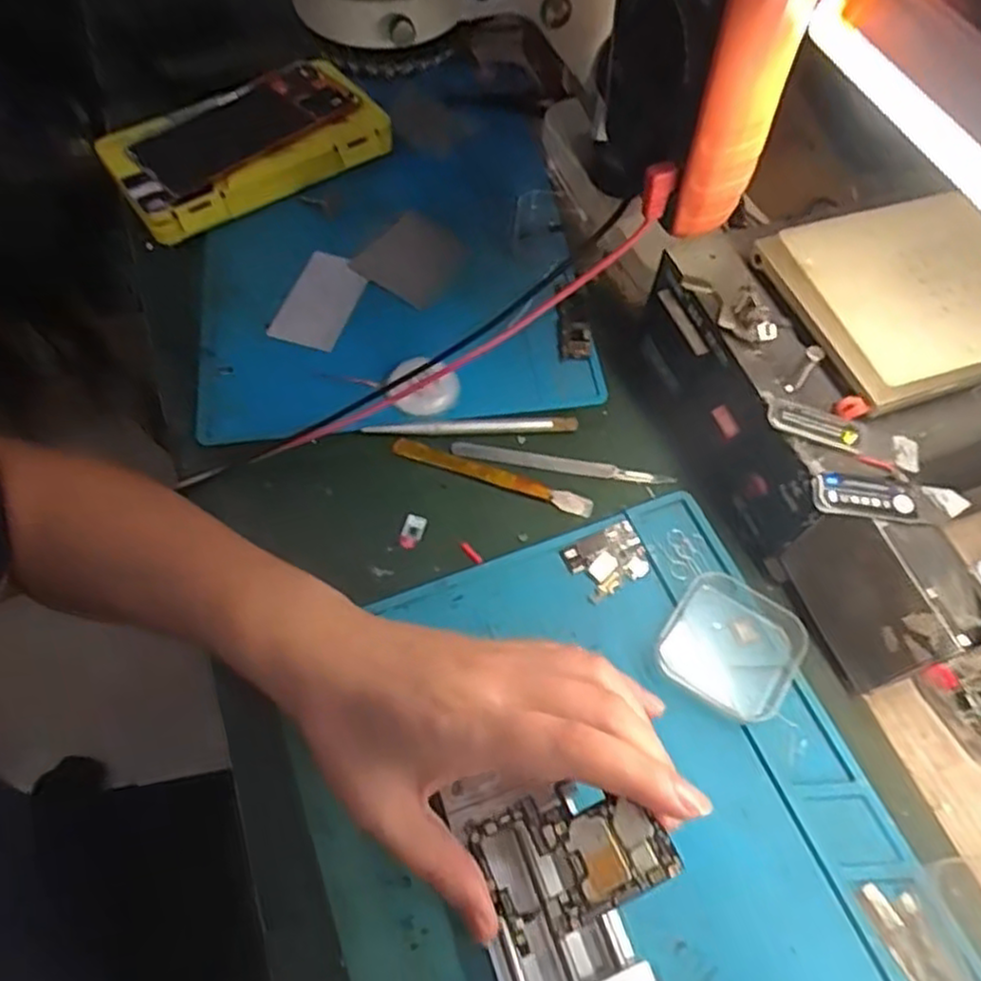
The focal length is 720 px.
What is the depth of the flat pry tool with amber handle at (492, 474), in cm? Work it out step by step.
Opposite edges: (393, 442), (593, 511)
Physical span ≈ 12.3 cm
Apparent span = √((593 − 393)² + (511 − 442)²) = 212 px
Depth = focal length × physical span ÷ apparent span = 720 × 12.3 ÷ 212 = 41.8 cm
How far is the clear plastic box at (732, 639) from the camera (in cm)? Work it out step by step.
Opposite edges: (673, 611), (792, 685)
Physical span ≈ 7.0 cm
Apparent span = √((792 − 673)² + (685 − 611)²) = 140 px
Depth = focal length × physical span ÷ apparent span = 720 × 7.0 ÷ 140 = 36.0 cm
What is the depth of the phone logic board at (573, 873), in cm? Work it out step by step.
Opposite edges: (495, 909), (664, 830)
Physical span ≈ 7.0 cm
Apparent span = √((664 − 495)² + (909 − 830)²) = 187 px
Depth = focal length × physical span ÷ apparent span = 720 × 7.0 ÷ 187 = 27.0 cm
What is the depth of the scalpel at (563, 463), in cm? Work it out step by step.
Opposite edges: (451, 447), (674, 483)
Physical span ≈ 13.5 cm
Apparent span = √((674 − 451)² + (483 − 447)²) = 226 px
Depth = focal length × physical span ÷ apparent span = 720 × 13.5 ÷ 226 = 43.0 cm
